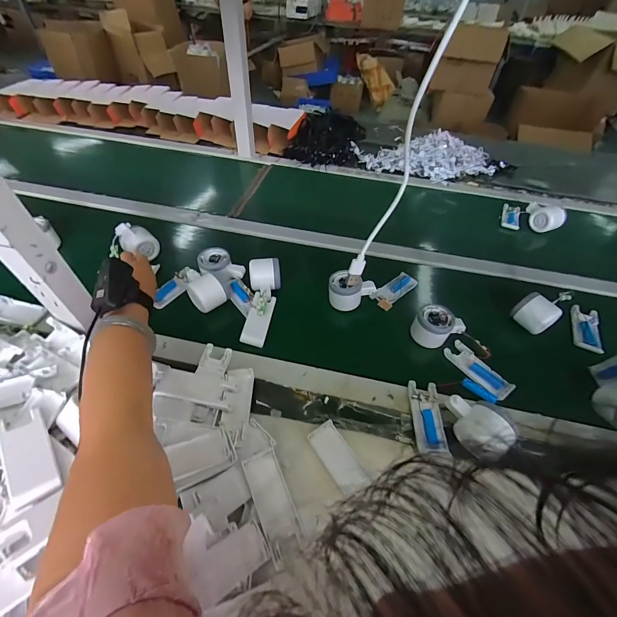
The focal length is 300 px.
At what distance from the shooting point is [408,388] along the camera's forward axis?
0.45 metres

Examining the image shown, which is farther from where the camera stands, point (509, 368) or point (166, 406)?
point (509, 368)

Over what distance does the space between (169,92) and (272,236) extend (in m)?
0.81

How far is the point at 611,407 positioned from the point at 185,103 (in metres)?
1.35

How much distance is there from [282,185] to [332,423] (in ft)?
2.53

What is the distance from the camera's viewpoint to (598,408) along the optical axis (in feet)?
1.44

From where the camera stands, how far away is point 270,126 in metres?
0.94

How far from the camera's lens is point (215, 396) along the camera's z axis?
0.42 meters

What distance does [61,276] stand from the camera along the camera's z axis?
400 mm

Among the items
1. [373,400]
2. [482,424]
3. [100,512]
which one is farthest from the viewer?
[373,400]

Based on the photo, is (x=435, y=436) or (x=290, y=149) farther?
(x=290, y=149)

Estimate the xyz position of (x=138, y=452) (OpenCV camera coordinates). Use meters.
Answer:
(-0.145, 0.122, 0.260)

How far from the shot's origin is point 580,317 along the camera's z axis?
0.56 metres

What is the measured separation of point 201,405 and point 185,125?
956 millimetres

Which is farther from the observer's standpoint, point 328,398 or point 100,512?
point 328,398

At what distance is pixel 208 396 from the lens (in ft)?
1.36

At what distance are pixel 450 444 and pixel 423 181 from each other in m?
0.76

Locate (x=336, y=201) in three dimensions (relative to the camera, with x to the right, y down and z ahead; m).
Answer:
(0.084, -0.320, 0.913)

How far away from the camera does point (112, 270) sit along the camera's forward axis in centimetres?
38.1

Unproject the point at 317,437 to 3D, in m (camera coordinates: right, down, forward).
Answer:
(0.011, 0.165, 0.390)

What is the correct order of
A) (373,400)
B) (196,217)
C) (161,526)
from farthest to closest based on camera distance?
(196,217) → (373,400) → (161,526)

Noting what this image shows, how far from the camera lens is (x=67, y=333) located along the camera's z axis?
0.45 m

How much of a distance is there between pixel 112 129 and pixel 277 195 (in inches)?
24.52
